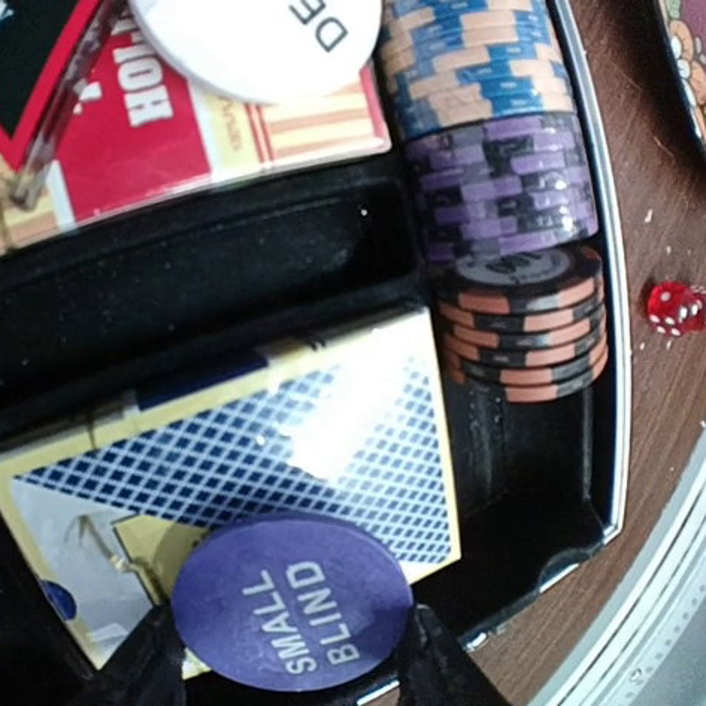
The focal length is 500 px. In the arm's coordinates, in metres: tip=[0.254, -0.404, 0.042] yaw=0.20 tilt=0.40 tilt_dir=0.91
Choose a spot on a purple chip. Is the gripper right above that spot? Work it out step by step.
Purple chip: at (293, 603)
Going straight down, the gripper lands at: (290, 634)
Error right in the image ≈ -0.001 m
Error up in the image ≈ 0.011 m
Image right, in the arm's axes = (cos(yaw), sin(yaw)) = (cos(0.20), sin(0.20)) = (0.980, 0.199)
Image up, in the arm's axes = (-sin(yaw), cos(yaw)) = (-0.199, 0.980)
Move = error right × image right + error up × image up = -0.001 × (0.980, 0.199) + 0.011 × (-0.199, 0.980) = (-0.003, 0.011) m
Goal = tip + move = (0.254, -0.404) + (-0.003, 0.011) = (0.251, -0.393) m
Length of the move = √((-0.003)² + 0.011²) = 0.011 m
Lined up (within 0.02 m)? 0.011 < 0.02, so yes
